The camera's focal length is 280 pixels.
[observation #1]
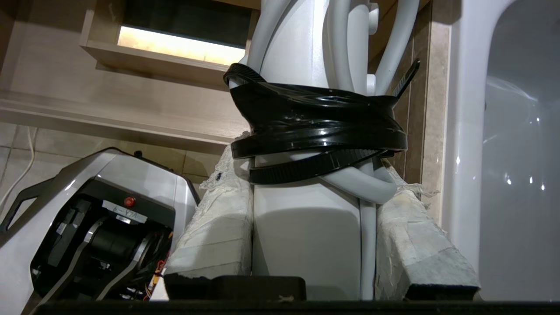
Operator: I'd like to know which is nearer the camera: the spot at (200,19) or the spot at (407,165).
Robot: spot at (407,165)
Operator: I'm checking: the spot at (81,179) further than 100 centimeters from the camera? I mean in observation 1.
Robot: no
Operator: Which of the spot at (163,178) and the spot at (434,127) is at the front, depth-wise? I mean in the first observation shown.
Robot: spot at (434,127)
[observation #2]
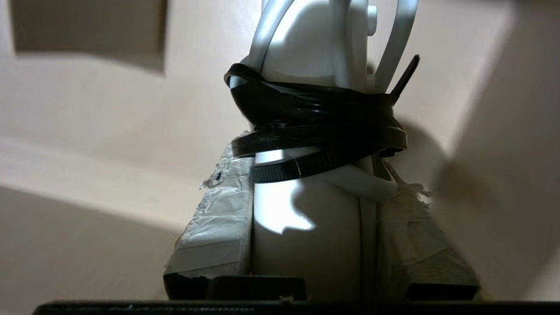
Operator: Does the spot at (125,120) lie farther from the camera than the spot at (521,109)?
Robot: yes
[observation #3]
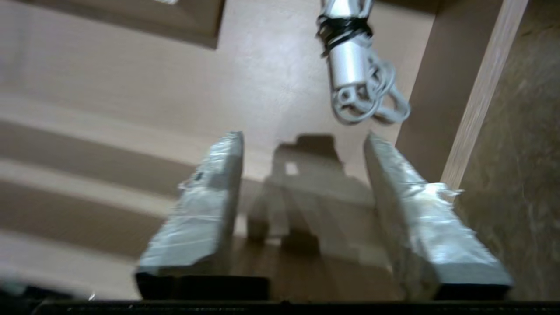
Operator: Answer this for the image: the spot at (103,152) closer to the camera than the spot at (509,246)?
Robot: no
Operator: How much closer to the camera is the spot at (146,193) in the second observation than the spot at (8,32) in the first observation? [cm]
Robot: 48.9
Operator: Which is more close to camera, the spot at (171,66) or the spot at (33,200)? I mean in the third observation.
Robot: spot at (33,200)
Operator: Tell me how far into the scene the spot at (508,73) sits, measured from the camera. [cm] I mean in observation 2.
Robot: 17.8
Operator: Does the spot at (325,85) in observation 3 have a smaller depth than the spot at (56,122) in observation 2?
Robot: no
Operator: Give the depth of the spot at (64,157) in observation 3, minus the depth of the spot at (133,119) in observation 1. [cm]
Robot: -47.6
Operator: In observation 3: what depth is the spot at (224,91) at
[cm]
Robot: 34.2
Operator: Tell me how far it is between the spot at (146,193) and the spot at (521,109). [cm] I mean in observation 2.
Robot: 29.9
